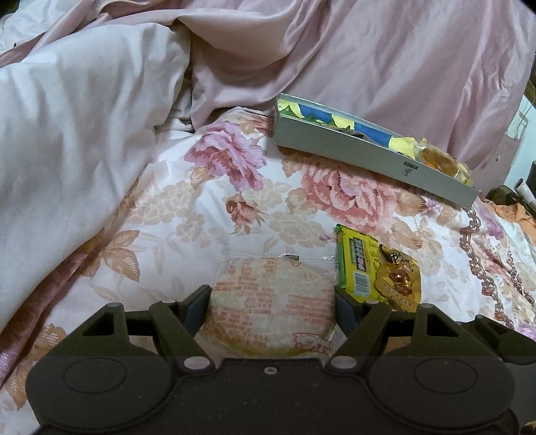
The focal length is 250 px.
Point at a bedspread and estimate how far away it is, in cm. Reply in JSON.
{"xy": [201, 207], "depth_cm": 25.3}
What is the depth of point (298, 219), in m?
0.295
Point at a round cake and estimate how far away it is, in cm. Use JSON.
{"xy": [271, 300], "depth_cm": 11.6}
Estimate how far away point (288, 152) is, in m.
0.315
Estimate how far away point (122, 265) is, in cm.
17.7
